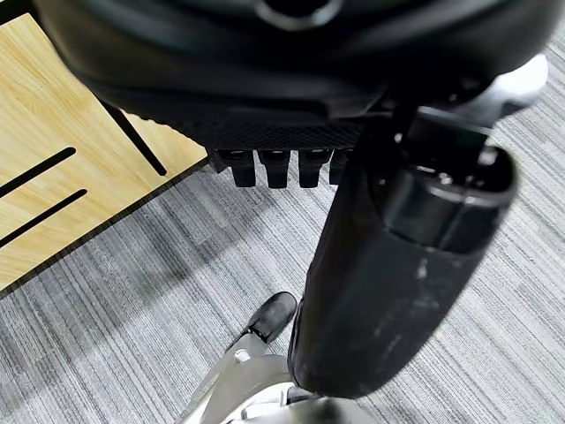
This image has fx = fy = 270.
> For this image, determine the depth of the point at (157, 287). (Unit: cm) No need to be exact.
Close to 62 cm.
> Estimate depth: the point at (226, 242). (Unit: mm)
Somewhere near 655 mm.
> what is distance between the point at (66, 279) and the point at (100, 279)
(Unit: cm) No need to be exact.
They're about 7 cm apart.
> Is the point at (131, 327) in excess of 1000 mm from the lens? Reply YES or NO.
NO
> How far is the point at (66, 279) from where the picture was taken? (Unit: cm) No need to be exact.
Maybe 61 cm.
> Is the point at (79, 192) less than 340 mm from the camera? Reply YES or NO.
NO
